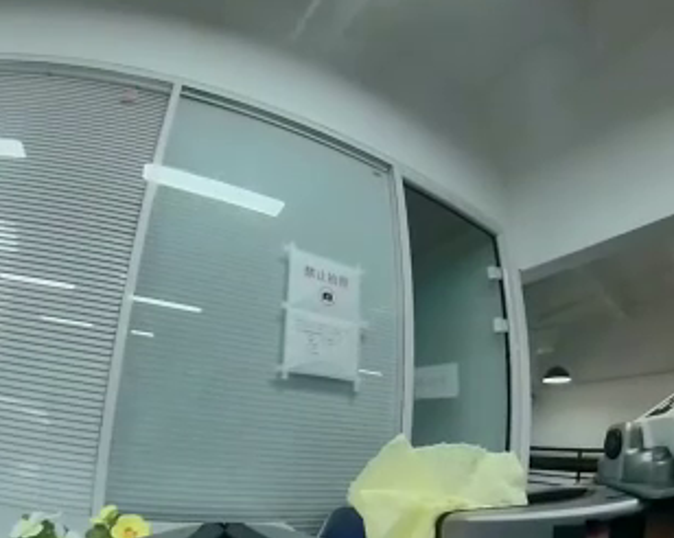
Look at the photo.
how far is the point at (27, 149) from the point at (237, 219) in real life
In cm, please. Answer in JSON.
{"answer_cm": 81.3}
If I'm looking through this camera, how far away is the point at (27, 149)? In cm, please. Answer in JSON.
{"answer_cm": 84.3}
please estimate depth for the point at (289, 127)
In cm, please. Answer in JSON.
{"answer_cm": 154.8}
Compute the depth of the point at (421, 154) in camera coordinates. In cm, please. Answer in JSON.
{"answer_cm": 208.2}
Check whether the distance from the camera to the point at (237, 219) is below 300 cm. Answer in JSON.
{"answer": true}
